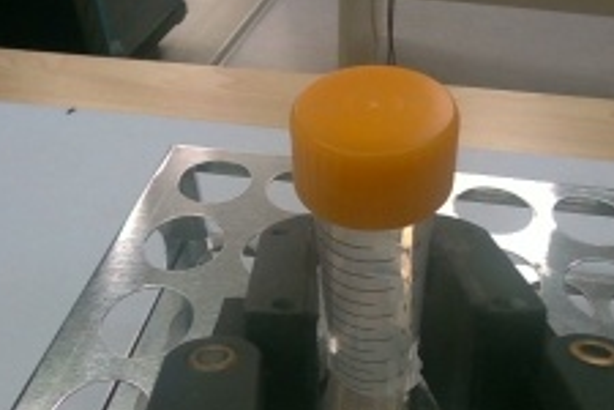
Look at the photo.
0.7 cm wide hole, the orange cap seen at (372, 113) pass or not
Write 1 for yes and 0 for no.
0
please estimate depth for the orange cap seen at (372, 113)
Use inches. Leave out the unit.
2.6
